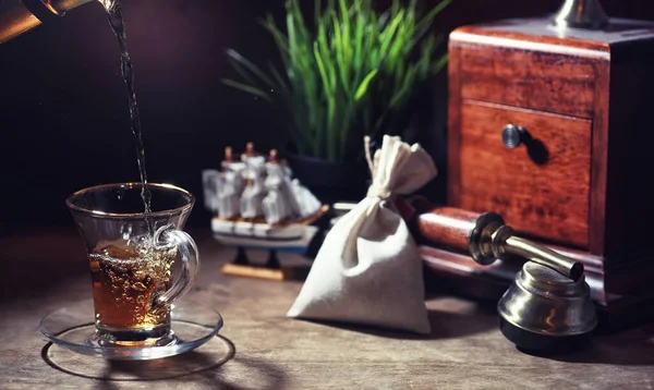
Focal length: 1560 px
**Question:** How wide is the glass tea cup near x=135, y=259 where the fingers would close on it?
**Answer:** 63 millimetres

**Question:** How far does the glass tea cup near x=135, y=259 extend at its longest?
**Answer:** 93 millimetres

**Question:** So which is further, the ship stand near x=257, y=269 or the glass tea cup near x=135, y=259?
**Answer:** the ship stand

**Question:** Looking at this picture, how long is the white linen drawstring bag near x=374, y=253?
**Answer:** 117 millimetres

